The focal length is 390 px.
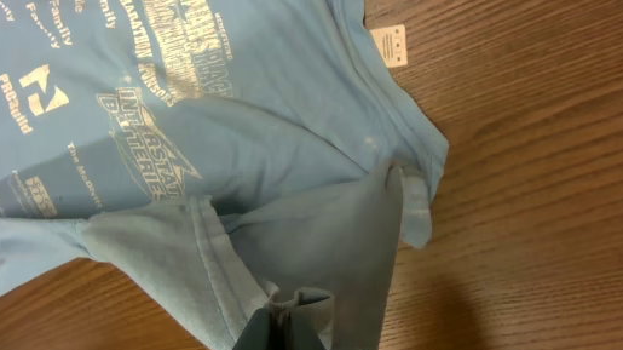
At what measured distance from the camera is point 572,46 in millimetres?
248

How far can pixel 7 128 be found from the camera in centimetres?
34.2

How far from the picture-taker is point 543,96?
25.6 centimetres

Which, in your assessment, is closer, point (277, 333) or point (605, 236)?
point (277, 333)

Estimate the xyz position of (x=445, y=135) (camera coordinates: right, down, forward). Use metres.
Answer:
(0.089, -0.027, 0.272)

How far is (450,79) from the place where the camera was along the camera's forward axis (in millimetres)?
264

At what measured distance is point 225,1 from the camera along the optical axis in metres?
0.281

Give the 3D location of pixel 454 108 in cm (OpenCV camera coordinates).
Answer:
(9.3, -4.4, 26.8)

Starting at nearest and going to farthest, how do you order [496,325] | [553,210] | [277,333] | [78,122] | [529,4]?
[277,333], [529,4], [553,210], [496,325], [78,122]

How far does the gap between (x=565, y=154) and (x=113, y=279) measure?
0.378 m

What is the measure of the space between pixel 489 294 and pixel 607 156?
0.116 m

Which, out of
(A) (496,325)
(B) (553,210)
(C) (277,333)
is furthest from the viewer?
(A) (496,325)

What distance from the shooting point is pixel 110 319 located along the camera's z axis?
0.367 meters

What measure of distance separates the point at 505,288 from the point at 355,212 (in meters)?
0.119

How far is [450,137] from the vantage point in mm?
272

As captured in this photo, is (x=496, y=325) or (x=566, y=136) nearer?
(x=566, y=136)

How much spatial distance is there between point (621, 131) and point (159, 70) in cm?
31.5

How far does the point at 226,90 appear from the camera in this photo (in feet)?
0.968

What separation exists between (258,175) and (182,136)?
7.0 cm

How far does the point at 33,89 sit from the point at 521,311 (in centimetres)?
43.3

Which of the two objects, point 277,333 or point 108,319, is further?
point 108,319

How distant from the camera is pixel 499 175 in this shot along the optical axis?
0.271 meters

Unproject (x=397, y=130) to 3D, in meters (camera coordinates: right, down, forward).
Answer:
(0.058, -0.031, 0.277)
